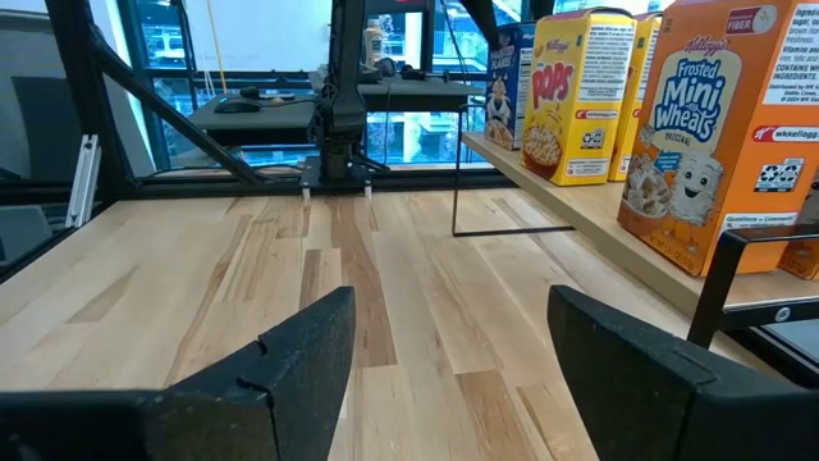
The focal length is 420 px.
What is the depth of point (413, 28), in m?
1.553
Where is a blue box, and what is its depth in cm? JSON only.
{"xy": [509, 59], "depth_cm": 43.4}
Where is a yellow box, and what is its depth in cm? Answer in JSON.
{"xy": [584, 39], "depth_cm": 28.2}
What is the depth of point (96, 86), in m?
0.616
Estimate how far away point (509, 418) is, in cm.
30.1
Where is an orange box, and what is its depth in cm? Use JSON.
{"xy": [726, 138], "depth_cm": 17.8}
